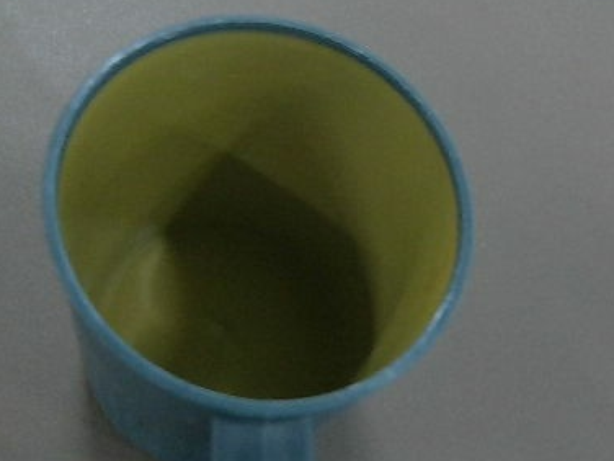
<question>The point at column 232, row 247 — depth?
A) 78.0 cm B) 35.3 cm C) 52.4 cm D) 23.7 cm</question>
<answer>D</answer>
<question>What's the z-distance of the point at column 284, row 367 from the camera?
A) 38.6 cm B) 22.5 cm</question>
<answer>B</answer>
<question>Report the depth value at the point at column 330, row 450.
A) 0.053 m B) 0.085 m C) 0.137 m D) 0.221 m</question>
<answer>D</answer>
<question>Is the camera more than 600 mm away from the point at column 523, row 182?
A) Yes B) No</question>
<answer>B</answer>
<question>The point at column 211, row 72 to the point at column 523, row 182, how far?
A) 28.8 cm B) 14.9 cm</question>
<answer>B</answer>
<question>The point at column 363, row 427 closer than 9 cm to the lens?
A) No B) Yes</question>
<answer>A</answer>
